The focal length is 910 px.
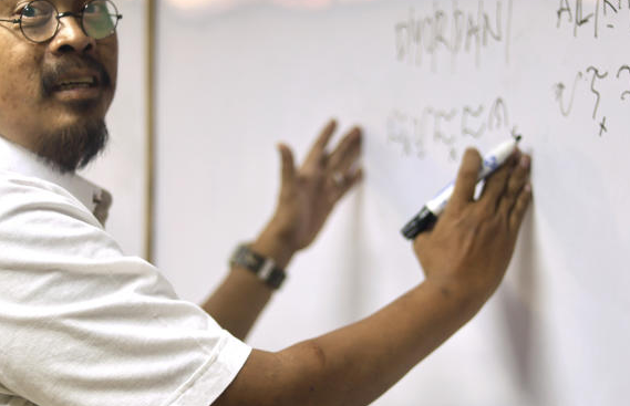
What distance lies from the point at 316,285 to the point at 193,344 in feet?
1.98

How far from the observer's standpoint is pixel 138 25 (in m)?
1.58

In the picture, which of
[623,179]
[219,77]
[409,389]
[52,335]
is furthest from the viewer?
[219,77]

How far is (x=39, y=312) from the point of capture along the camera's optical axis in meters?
0.74

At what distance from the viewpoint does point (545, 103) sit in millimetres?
1004

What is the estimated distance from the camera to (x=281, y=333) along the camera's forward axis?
1411 millimetres

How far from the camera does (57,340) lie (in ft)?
2.45

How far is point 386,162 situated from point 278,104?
0.23 meters

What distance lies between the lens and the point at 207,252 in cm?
151

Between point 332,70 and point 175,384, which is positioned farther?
point 332,70

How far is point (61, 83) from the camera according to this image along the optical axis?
2.91 ft

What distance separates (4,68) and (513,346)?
2.07ft

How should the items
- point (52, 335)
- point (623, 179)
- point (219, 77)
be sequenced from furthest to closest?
1. point (219, 77)
2. point (623, 179)
3. point (52, 335)

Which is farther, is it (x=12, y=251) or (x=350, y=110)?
(x=350, y=110)

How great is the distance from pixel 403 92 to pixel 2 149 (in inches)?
20.3

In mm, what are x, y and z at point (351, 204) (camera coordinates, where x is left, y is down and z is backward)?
(-52, 1, -1298)

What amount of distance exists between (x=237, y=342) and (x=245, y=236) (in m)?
0.65

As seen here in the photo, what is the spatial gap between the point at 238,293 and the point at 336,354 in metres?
0.44

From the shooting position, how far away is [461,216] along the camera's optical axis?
0.99 meters

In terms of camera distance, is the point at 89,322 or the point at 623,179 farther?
the point at 623,179

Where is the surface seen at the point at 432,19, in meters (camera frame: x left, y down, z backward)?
(-0.15, -0.23, -1.13)

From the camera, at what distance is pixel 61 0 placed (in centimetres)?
88

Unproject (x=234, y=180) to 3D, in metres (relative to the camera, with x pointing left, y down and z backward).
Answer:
(0.13, -0.04, -1.46)
